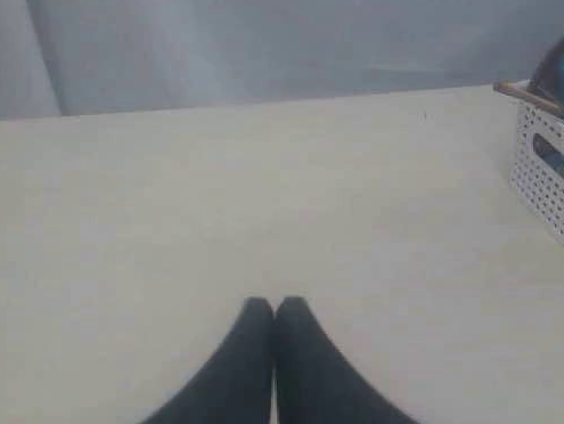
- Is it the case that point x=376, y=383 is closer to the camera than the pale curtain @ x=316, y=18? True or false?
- True
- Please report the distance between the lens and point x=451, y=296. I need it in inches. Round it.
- Approx. 16 in
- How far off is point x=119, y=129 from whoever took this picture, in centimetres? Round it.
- Approx. 66 cm
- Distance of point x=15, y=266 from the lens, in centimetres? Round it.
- Approx. 46 cm
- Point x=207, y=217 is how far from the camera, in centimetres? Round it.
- Approx. 51 cm
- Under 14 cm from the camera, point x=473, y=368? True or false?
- False
